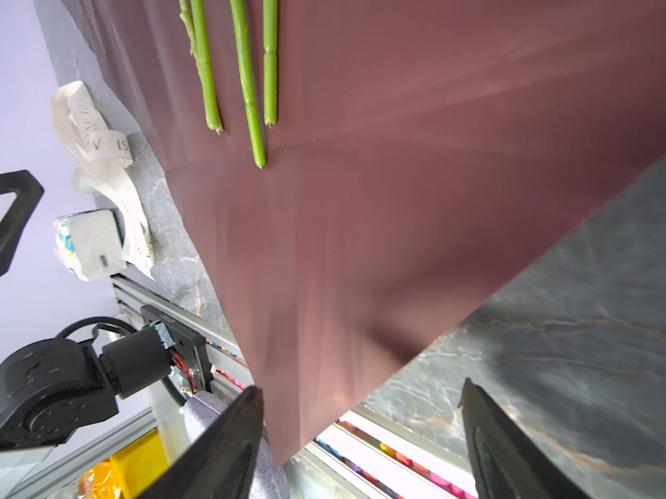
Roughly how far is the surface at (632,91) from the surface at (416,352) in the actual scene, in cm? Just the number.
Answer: 10.3
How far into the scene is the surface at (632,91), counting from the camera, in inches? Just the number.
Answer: 2.2
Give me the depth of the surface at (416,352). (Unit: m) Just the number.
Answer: 0.117
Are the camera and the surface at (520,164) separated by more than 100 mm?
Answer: nope
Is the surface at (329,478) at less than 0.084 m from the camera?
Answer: nope
